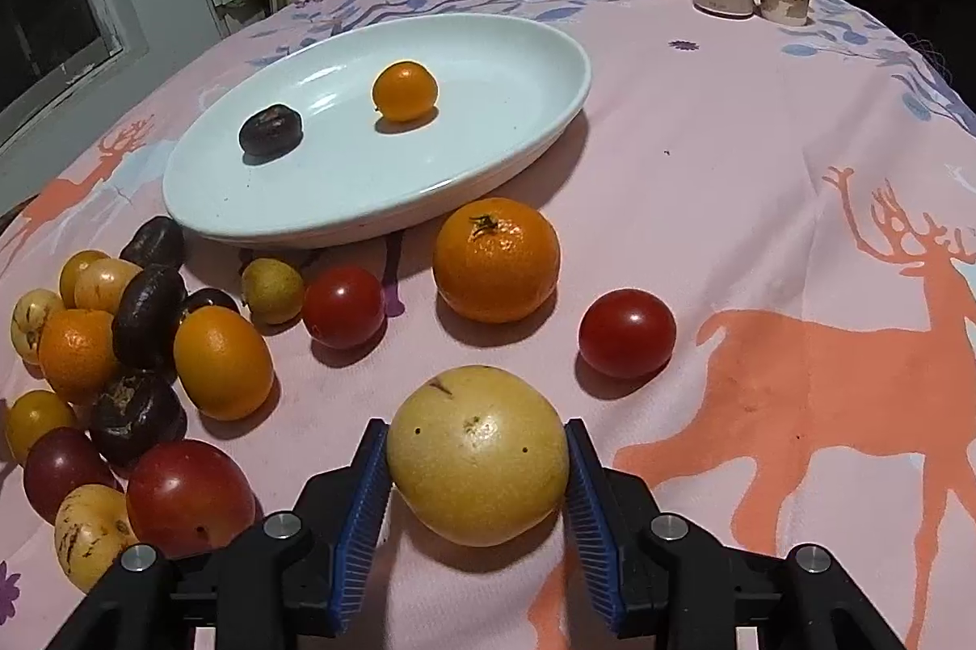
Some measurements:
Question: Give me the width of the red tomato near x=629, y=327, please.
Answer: approximately 1.2 inches

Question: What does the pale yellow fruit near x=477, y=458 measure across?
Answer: approximately 1.6 inches

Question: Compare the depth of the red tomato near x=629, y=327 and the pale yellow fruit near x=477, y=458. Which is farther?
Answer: the red tomato

